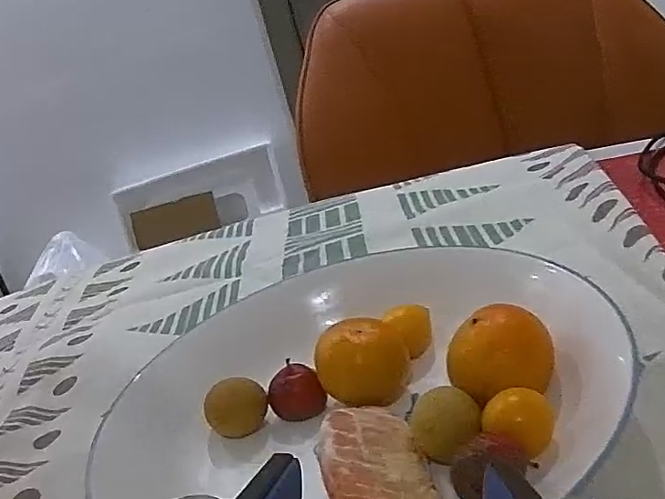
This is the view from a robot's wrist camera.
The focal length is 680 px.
Please work out how wide the small red fruit near (295,396) is. [centimetres] Round it.
2 cm

Tell me the distance between the camera and the patterned cloth near (47,358). [centimetres] Round it.
39 cm

Where along the depth axis is the white plate, counting from the camera? [centimetres] Round it.
26 cm

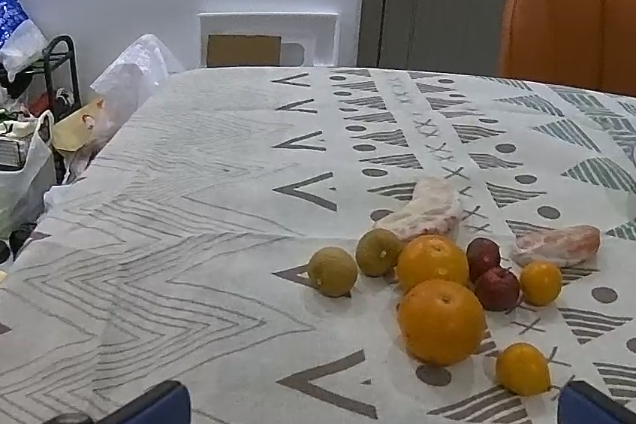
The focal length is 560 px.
Please work out how wide the large orange near (443,322) is. [centimetres] Round it.
4 cm

Tell me the distance between the camera and the large orange near (443,322). [centimetres] Round it.
25 cm

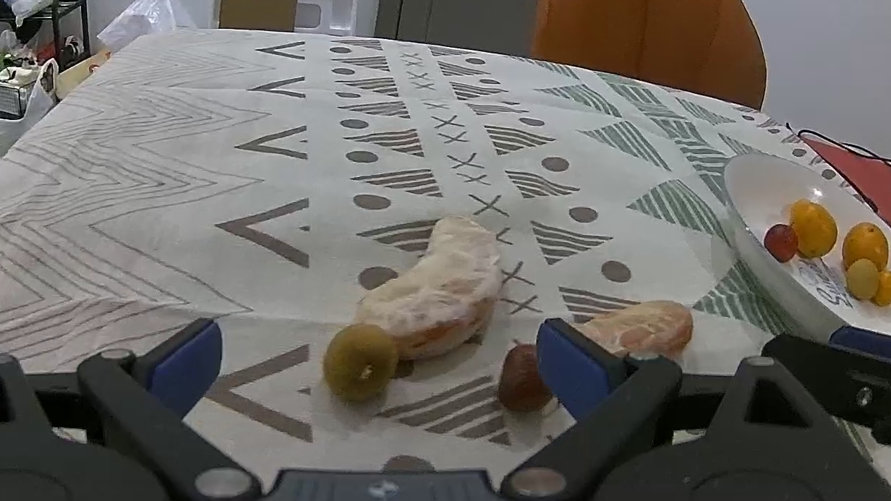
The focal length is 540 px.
Please work out how wide the small round olive-brown fruit near (361,359) is. [centimetres] Round it.
3 cm

Tell me the distance between the camera and the white plate. [centimetres] Round it.
32 cm

